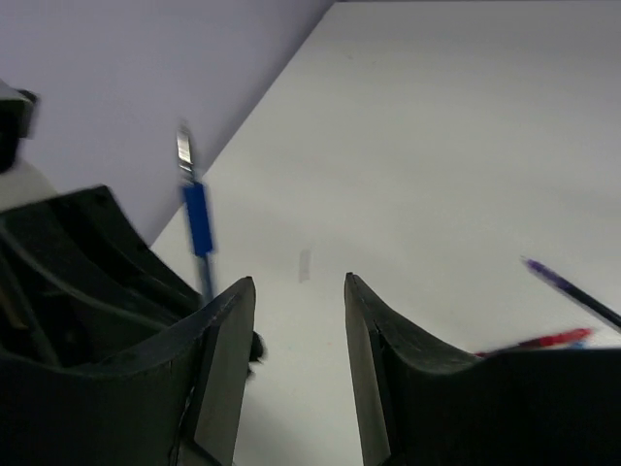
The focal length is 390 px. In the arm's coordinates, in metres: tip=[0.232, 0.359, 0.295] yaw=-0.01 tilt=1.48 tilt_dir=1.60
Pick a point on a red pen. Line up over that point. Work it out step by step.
Red pen: at (574, 335)
Spot straight below the gripper: (437, 404)
Error right in the image ≈ 0.125 m
Error up in the image ≈ 0.041 m
Image right, in the arm's axes = (cos(yaw), sin(yaw)) = (cos(-0.01), sin(-0.01)) = (1.000, -0.010)
Image up, in the arm's axes = (-sin(yaw), cos(yaw)) = (0.010, 1.000)
Move = error right × image right + error up × image up = 0.125 × (1.000, -0.010) + 0.041 × (0.010, 1.000) = (0.125, 0.040) m
Goal = tip + move = (0.232, 0.359) + (0.125, 0.040) = (0.357, 0.399) m
Distance to move = √(0.125² + 0.040²) = 0.131 m
Lined up already (within 0.02 m)? 0.131 ≥ 0.02, so no
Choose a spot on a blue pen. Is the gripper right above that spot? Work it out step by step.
Blue pen: at (192, 189)
Spot straight below the gripper: (437, 404)
Error right in the image ≈ -0.026 m
Error up in the image ≈ 0.030 m
Image right, in the arm's axes = (cos(yaw), sin(yaw)) = (cos(-0.01), sin(-0.01)) = (1.000, -0.010)
Image up, in the arm's axes = (-sin(yaw), cos(yaw)) = (0.010, 1.000)
Move = error right × image right + error up × image up = -0.026 × (1.000, -0.010) + 0.030 × (0.010, 1.000) = (-0.026, 0.030) m
Goal = tip + move = (0.232, 0.359) + (-0.026, 0.030) = (0.206, 0.389) m
Distance to move = √((-0.026)² + 0.030²) = 0.040 m
Lined up (within 0.02 m)? 0.040 ≥ 0.02, so no
